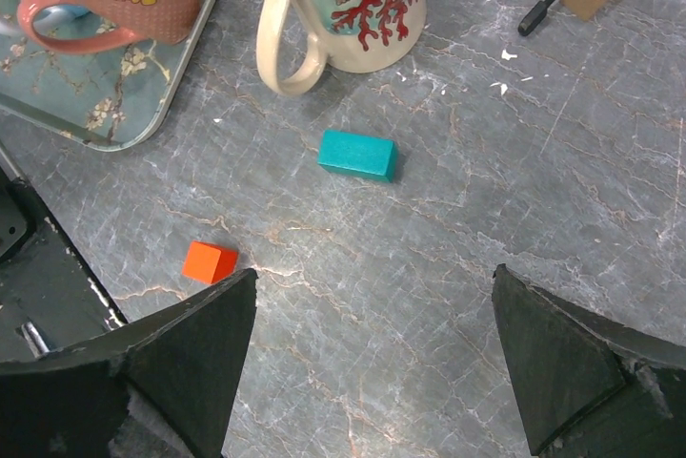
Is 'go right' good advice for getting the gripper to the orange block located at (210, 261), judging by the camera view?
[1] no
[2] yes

1

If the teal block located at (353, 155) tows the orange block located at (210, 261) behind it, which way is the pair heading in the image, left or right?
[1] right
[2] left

1

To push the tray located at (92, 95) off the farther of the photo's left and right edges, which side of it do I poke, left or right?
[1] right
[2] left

2

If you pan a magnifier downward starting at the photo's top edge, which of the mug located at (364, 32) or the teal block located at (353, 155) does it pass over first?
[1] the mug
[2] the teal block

1

